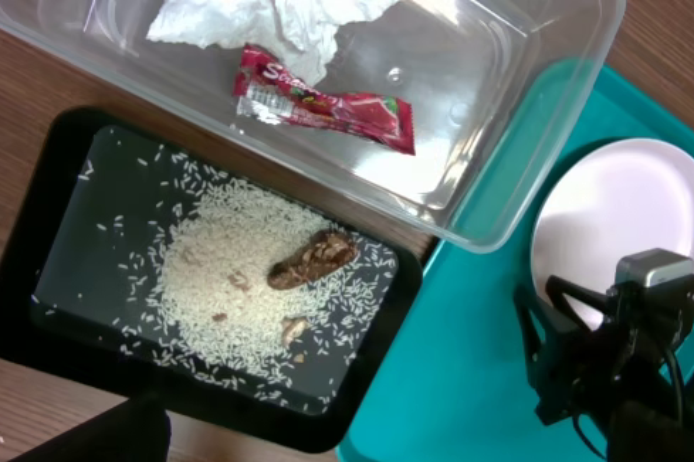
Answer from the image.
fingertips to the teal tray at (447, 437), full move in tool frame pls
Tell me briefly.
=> Roughly 0.055 meters right, 0.274 meters down and 0.246 meters forward.
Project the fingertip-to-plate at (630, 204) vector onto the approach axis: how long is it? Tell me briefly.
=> 0.318 meters or so.
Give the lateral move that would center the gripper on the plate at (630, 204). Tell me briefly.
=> Should be 0.215 meters right.
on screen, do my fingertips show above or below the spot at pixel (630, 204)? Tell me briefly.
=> The fingertips appear below the spot at pixel (630, 204) in the shot.
